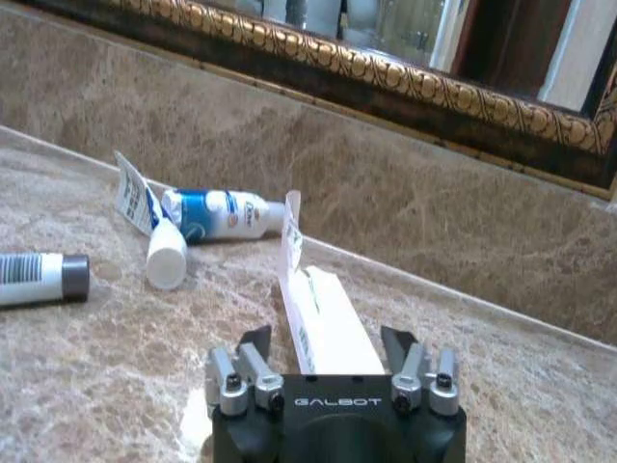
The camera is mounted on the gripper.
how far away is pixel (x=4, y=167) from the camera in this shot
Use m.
0.341m
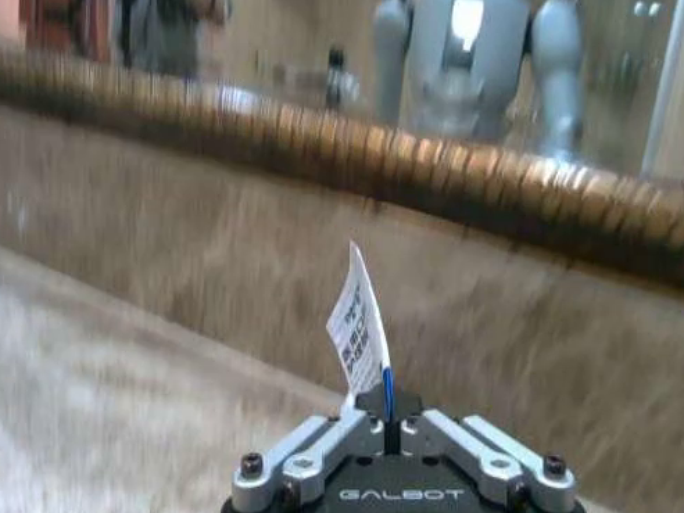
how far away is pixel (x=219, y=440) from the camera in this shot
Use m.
0.318m
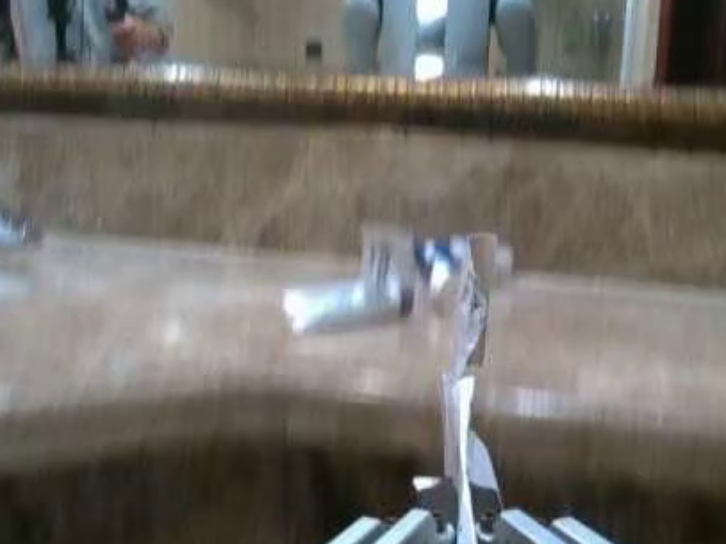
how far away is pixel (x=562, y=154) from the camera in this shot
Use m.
0.689m
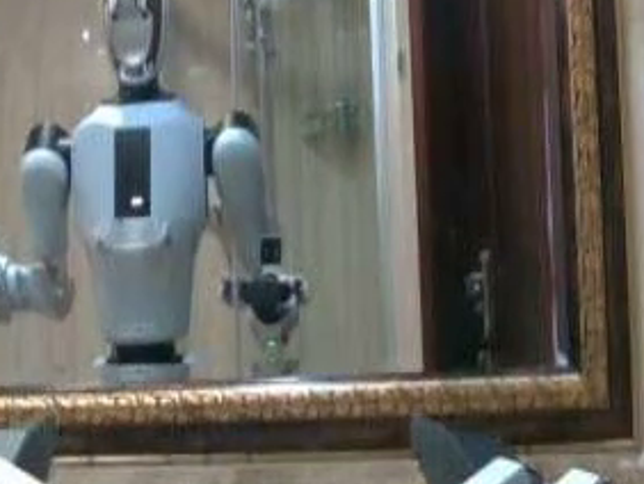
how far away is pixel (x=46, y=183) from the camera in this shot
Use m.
1.436m
